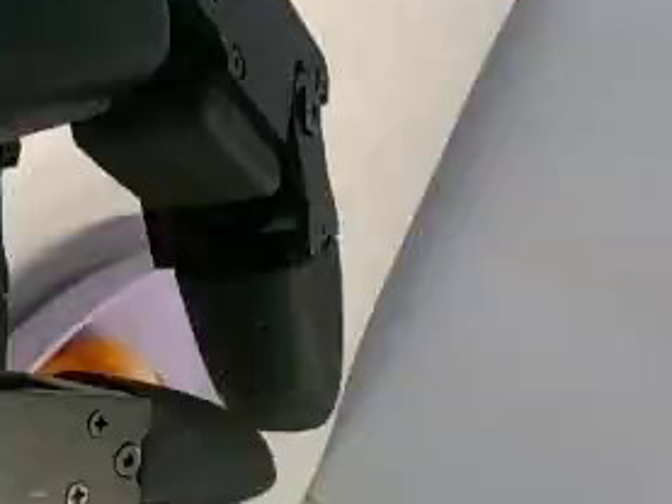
- depth reading for point x=520, y=156 (mm): 509
- point x=95, y=255 camera distance (mm): 290
- point x=527, y=282 z-depth (mm): 519
- depth reading for point x=559, y=39 (mm): 491
- point x=447, y=294 depth estimate (mm): 539
- point x=394, y=241 z-depth (mm): 523
